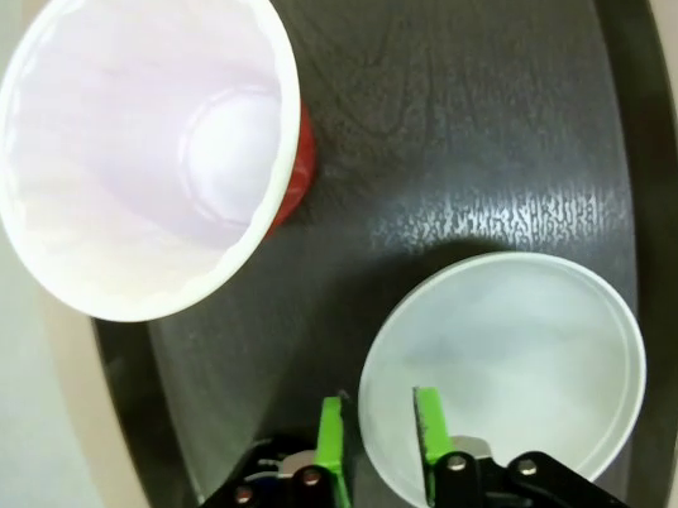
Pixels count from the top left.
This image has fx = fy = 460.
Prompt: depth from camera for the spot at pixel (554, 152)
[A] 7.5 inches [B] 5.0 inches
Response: A

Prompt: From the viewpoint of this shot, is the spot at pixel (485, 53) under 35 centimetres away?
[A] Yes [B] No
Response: A

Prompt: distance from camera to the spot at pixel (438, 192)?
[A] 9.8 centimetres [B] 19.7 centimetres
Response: B

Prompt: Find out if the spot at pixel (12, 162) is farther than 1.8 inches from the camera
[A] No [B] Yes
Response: B

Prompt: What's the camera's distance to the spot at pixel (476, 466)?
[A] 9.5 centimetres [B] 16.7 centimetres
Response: A

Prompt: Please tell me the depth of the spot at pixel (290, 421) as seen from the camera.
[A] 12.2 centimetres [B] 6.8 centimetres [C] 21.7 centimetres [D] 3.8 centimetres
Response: C

